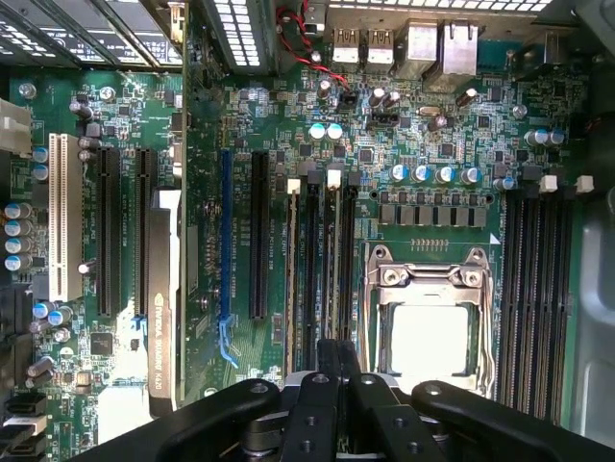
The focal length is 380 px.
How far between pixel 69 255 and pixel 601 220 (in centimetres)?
28.7

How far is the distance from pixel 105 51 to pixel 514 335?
0.267 m

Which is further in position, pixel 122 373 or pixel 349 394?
pixel 122 373

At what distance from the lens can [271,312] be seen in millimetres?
212

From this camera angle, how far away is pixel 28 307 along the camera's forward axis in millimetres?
200

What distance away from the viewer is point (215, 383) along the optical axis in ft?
0.697

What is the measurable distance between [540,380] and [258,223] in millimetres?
187

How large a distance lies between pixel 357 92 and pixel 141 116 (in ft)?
0.389

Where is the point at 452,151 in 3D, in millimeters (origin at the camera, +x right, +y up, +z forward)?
(82, 47, 212)

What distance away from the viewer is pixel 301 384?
0.351ft

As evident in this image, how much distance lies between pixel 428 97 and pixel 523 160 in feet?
0.214

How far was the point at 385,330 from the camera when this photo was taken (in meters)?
0.209

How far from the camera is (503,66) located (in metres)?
0.209

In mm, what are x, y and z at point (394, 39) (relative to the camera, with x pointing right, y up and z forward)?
(45, 101, 195)

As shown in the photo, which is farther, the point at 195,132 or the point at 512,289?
the point at 512,289

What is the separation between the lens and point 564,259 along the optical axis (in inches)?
8.46

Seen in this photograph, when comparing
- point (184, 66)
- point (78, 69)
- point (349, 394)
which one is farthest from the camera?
point (78, 69)

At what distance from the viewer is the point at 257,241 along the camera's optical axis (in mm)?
207

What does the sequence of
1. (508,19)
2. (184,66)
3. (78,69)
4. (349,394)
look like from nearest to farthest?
(349,394) < (184,66) < (508,19) < (78,69)

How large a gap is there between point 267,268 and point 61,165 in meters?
0.117

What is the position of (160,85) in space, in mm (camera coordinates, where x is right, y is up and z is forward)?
(-79, 82, 205)

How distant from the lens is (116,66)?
0.200 metres

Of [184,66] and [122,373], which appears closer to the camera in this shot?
[184,66]
